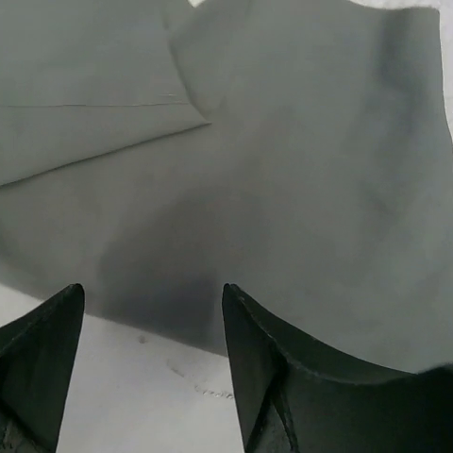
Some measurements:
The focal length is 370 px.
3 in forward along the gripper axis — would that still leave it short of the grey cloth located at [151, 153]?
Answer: no
